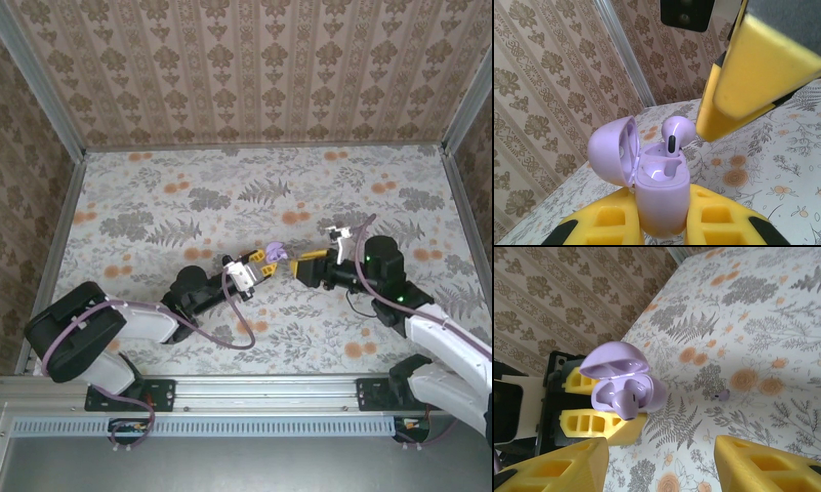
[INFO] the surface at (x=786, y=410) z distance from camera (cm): 24.2
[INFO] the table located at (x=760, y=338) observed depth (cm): 32.7
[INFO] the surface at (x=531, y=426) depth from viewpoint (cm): 16.2
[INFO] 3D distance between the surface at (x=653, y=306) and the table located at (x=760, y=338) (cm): 44.2
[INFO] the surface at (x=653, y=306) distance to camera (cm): 69.2
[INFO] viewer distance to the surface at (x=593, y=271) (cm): 67.9
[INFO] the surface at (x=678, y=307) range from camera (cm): 57.3
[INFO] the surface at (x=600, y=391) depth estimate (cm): 13.0
